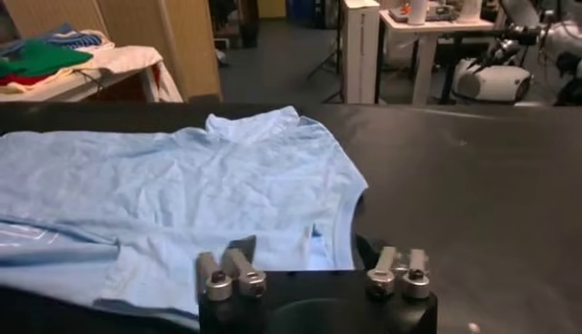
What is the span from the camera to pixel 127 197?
36.1 centimetres

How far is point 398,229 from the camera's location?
296mm

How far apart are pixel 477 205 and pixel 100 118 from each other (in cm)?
63.9

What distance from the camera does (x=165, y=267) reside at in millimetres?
270

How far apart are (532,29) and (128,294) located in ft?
5.251

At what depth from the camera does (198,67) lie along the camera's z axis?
2.533 metres

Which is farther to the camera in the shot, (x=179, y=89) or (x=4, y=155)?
(x=179, y=89)

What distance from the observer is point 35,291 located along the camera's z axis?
0.259m

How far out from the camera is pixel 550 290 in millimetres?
234

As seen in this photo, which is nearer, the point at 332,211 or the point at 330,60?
the point at 332,211

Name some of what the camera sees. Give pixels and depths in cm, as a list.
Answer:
- shirt (182,182): 37.7 cm

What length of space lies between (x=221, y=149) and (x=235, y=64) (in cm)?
379.9

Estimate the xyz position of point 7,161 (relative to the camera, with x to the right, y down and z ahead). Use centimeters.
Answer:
(-43.4, -1.7, 45.1)

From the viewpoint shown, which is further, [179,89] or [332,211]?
[179,89]

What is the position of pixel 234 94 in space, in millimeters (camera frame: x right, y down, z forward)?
(-587, -772, 2979)

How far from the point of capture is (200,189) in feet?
1.193

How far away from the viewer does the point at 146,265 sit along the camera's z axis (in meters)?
0.272

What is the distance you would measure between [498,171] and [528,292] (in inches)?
6.84
